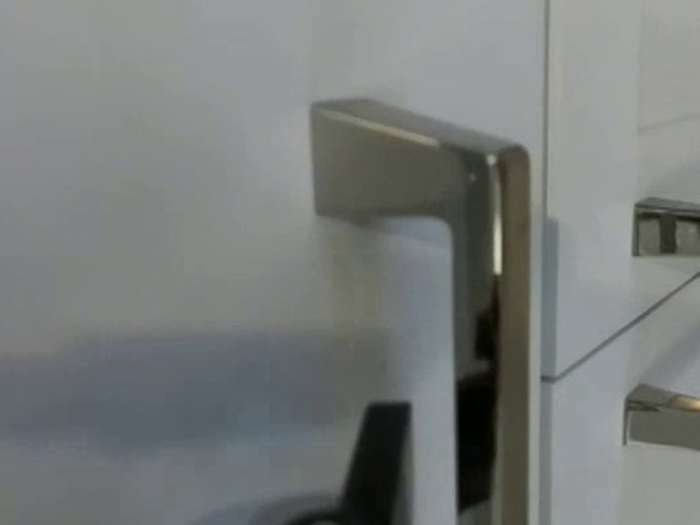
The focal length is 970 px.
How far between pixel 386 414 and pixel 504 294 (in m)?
0.026

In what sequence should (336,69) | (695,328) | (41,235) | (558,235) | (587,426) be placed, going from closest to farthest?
(41,235)
(336,69)
(558,235)
(587,426)
(695,328)

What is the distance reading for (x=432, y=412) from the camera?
7.64 inches

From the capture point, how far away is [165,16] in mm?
130

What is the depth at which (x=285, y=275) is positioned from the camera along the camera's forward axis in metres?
0.154

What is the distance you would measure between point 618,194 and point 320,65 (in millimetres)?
144

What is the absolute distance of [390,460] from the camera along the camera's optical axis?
5.27 inches

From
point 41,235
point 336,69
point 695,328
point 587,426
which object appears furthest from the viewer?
point 695,328

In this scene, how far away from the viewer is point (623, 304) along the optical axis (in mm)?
285

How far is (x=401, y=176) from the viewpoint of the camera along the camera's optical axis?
15.1cm

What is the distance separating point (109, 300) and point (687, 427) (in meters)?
0.217

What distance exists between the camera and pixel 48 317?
119mm

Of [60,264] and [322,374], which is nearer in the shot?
[60,264]

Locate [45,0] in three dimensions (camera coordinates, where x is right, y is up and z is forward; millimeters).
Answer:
(-33, 29, 116)

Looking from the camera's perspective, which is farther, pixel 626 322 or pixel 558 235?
pixel 626 322

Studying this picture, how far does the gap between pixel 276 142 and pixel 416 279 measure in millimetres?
47

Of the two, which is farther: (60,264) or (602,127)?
(602,127)

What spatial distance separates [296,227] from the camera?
0.509 feet

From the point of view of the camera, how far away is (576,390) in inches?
10.24

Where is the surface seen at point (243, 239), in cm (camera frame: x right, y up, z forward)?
(-1.5, 0.3, 14.5)

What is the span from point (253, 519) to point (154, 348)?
3.6 cm

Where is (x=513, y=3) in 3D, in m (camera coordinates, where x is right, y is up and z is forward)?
(0.035, 0.055, 0.209)

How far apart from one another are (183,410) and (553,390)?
132mm
